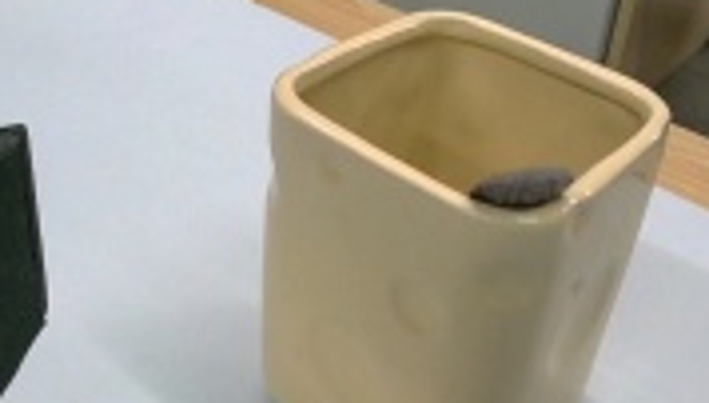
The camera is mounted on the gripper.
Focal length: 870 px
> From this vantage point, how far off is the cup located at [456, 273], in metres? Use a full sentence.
The cup located at [456, 273] is at a depth of 0.186 m.
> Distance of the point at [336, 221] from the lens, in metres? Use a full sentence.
The estimated depth of the point at [336, 221] from the camera is 0.204 m.
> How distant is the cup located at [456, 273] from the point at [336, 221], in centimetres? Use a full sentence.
The cup located at [456, 273] lies at a distance from the point at [336, 221] of about 3.3 cm.
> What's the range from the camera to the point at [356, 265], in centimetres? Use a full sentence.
Along the camera's viewing axis, the point at [356, 265] is 20.5 cm out.
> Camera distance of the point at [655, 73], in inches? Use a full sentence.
Looking through the camera, the point at [655, 73] is about 66.9 in away.
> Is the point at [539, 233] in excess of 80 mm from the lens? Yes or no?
Yes.
